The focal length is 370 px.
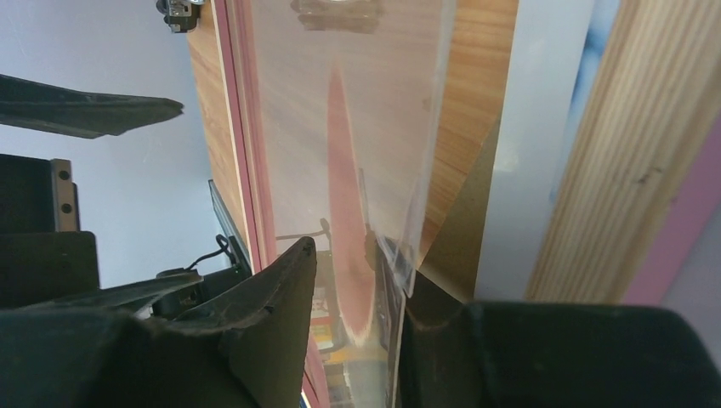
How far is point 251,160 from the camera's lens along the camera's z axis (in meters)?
0.349

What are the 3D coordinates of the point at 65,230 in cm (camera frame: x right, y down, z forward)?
(-16.9, 1.7, 20.8)

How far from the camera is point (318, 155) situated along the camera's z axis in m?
0.222

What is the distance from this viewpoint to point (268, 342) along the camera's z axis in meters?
0.078

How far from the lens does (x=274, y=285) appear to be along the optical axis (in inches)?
3.68

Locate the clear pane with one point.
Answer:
[349,127]

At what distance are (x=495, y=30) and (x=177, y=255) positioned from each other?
2.948 feet

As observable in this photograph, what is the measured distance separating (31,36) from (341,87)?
65.9 cm

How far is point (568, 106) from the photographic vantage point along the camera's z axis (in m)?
0.079

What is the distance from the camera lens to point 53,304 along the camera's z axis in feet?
0.534

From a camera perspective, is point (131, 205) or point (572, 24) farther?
point (131, 205)

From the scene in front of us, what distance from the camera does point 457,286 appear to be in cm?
12.9

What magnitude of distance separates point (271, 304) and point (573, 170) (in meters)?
0.065

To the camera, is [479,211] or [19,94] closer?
[479,211]

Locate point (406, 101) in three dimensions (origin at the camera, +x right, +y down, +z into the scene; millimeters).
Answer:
(18, -37, 134)

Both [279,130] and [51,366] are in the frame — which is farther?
[279,130]

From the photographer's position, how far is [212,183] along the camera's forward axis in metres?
0.782

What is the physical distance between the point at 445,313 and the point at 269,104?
0.250m
